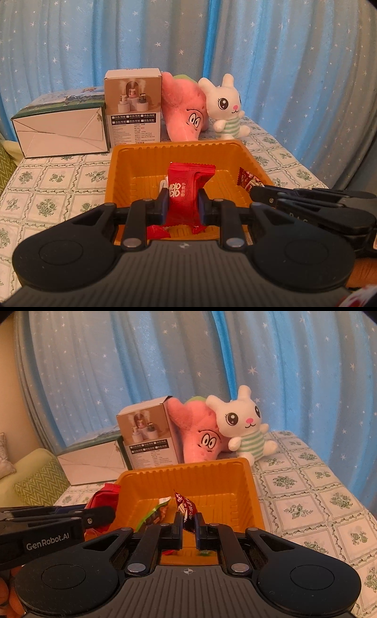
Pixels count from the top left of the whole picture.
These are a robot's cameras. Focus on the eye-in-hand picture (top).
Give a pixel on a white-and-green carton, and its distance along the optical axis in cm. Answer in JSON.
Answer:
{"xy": [58, 127], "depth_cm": 34.5}

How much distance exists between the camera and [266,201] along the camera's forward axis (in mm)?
168

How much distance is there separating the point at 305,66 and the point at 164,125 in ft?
2.24

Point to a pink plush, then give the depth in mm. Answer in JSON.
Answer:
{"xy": [184, 111], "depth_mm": 447}

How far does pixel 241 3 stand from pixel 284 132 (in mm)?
640

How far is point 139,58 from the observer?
0.61 m

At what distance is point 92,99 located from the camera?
0.38m

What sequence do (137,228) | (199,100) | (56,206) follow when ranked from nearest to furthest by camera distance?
(137,228) → (56,206) → (199,100)

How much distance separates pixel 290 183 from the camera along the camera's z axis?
377 mm

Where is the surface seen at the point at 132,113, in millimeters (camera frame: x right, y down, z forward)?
(-124, -85, 404)

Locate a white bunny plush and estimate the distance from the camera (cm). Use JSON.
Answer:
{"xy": [227, 109], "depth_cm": 43.3}

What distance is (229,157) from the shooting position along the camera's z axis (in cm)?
38.7

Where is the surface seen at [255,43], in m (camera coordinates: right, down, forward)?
(0.266, -0.394, 0.529)

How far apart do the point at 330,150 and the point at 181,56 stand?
1052mm

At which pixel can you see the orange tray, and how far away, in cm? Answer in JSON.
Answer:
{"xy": [179, 148], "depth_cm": 35.4}

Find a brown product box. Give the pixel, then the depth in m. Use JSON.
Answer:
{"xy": [133, 111], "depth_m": 0.401}

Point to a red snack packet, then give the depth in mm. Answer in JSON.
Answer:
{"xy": [189, 187], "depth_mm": 141}

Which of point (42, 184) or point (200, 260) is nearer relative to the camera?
point (200, 260)

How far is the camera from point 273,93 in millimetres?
696

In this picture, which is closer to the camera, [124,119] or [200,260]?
[200,260]

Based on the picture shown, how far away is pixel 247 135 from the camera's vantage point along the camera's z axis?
0.55m

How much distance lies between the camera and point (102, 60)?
625 millimetres

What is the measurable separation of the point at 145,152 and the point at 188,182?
21.6 centimetres
